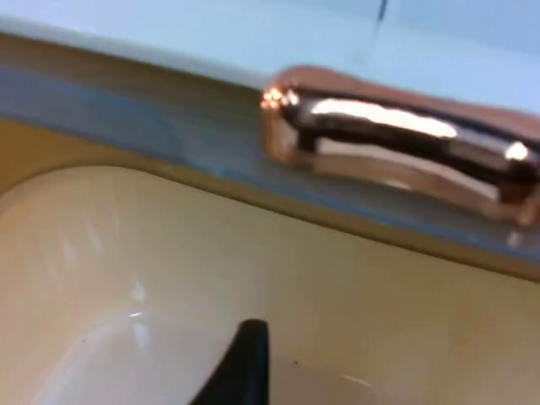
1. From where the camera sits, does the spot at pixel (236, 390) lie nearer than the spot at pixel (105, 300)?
yes
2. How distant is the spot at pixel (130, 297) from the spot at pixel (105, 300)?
It's about 17 millimeters.
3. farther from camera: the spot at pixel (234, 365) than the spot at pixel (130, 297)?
no
